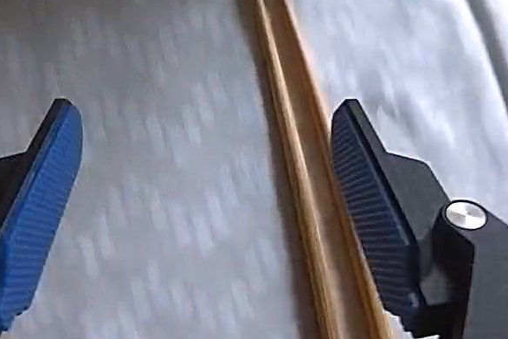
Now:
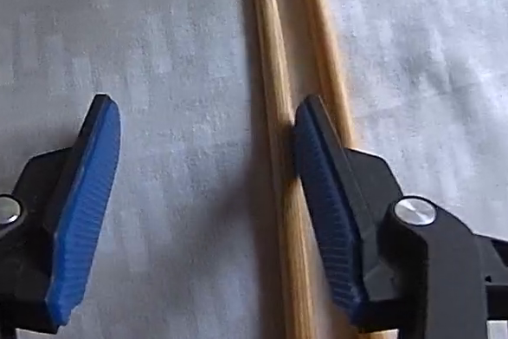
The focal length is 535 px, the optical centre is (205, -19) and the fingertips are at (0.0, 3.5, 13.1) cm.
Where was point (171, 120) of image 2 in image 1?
[218, 153]
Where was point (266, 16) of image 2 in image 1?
[274, 76]
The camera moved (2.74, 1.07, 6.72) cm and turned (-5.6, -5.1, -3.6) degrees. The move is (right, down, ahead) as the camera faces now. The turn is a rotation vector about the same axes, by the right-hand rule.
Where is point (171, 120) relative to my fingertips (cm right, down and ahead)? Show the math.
Same point in image 1: (218, 153)
Lens distortion: small
Corrected for the turn = (218, 153) rotated by (5.6, 5.1, 3.6) degrees = (256, 100)
Parallax in x = 256 - 171 = 85 px
Pixels from centre = 256 - 205 = 51 px
Depth = (focal length * move right - pixels from centre * move ahead) / parallax = (535 * 2.74 - 51 * 6.72) / 85 = (1465.9 - 342.72) / 85 = 1123.18 / 85 = 13.2 cm
Right of the camera ~ -0.8 cm
Down from the camera ~ 3.6 cm
Offset = (right, down, depth) - fingertips = (-0.8, 3.6, 13.2) - (0.0, 3.5, 13.1) = (-0.8, 0.1, 0.1) cm
Would closing now pinch that exact spot? yes
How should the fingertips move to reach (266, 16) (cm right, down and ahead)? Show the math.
Same point in image 1: (274, 76)
Lens distortion: small
Corrected for the turn = (274, 76) rotated by (5.6, 5.1, 3.6) degrees = (317, 29)
Parallax in x = 317 - 266 = 51 px
Pixels from centre = 317 - 205 = 112 px
Depth = (focal length * move right - pixels from centre * move ahead) / parallax = (535 * 2.74 - 112 * 6.72) / 51 = (1465.9 - 752.64) / 51 = 713.26 / 51 = 14.0 cm
Right of the camera = (x - centre x) * depth / focal length = (266 - 205) * 14.0 / 535 = 1.6 cm
Down from the camera = (y - centre y) * depth / focal length = (16 - (-19)) * 14.0 / 535 = 0.9 cm
Offset = (right, down, depth) - fingertips = (1.6, 0.9, 14.0) - (0.0, 3.5, 13.1) = (1.6, -2.6, 0.9) cm
Would closing now pinch that exact spot? no
